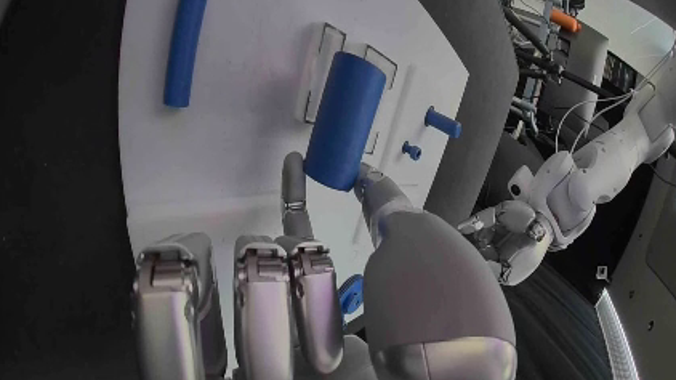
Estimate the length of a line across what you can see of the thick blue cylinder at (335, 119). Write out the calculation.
Real span ≈ 2.9 cm
Edges: (317, 114), (368, 129)
Apparent span = √((368 - 317)² + (129 - 114)²) = 53 px
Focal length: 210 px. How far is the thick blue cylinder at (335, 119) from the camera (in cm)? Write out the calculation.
Depth = focal length · real span / apparent span = 210 · 2.9 / 53 = 11.5 cm
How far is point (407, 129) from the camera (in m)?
0.227
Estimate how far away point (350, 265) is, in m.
0.283
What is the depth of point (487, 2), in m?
0.244
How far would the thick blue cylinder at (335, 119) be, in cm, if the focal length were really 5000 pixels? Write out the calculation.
Depth = focal length · real span / apparent span = 5000 · 2.9 / 53 = 273.6 cm
